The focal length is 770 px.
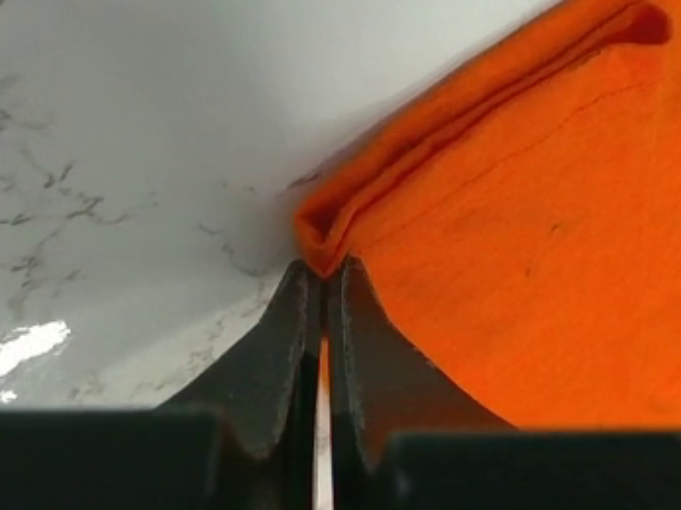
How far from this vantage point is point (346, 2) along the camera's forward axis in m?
0.13

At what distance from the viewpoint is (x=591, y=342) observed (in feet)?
0.76

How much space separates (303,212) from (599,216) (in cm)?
9.4

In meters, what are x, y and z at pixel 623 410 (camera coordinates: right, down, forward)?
(0.097, 0.053, 0.270)

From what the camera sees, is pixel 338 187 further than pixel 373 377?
Yes

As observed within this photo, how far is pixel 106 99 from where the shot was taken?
11.3 centimetres

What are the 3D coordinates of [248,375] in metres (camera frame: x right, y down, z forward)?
(-0.011, 0.014, 0.090)

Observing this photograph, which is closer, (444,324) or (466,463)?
(466,463)

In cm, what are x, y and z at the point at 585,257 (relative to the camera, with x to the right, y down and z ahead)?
(6.6, 0.1, 20.9)

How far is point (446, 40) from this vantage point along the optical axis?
149 mm

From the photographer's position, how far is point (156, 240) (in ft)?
0.43

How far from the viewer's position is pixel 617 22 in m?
0.17

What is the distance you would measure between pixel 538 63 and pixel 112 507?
15.3 cm

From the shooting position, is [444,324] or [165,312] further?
[444,324]

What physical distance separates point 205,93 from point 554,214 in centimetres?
10.3

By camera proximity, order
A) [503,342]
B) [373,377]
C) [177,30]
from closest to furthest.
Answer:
[373,377] < [177,30] < [503,342]

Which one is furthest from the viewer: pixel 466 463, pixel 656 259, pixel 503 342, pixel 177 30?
pixel 656 259

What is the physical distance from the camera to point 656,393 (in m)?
0.28

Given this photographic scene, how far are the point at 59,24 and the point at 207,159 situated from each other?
1.36 inches

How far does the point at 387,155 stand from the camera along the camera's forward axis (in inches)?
6.04

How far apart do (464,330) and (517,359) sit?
0.03 meters

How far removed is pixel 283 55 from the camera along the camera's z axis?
128 millimetres
